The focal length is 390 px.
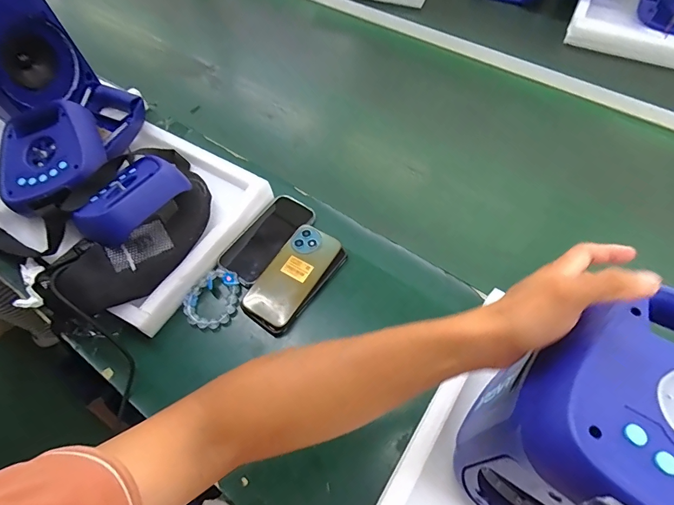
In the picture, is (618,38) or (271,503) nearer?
(271,503)

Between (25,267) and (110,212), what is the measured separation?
0.203 m

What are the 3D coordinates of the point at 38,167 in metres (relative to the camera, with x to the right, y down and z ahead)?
(-0.448, -0.127, 0.578)

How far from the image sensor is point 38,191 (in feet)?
1.918

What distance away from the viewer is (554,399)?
0.811 feet

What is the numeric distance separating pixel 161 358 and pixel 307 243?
0.848ft

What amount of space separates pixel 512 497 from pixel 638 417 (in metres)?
0.201

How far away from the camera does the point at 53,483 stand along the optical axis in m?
0.230

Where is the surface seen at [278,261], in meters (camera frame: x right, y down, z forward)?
(-0.085, 0.013, 0.567)

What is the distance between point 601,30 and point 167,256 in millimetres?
1002

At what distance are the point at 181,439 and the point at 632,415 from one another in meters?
0.303

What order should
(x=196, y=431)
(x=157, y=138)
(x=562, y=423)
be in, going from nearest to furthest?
1. (x=562, y=423)
2. (x=196, y=431)
3. (x=157, y=138)

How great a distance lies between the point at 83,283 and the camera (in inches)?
19.85

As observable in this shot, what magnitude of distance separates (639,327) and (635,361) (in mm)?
25

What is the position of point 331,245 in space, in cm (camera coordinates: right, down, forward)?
(-0.8, -1.0, 58.0)

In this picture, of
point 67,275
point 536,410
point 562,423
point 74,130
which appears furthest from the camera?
point 74,130

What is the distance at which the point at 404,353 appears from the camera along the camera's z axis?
0.289 m

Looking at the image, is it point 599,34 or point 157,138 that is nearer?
point 157,138

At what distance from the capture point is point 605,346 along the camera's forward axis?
10.11 inches

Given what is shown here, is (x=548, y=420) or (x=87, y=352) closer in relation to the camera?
(x=548, y=420)

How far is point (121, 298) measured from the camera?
510 mm

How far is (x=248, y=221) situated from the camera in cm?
60.5

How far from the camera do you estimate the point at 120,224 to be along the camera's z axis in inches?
21.24
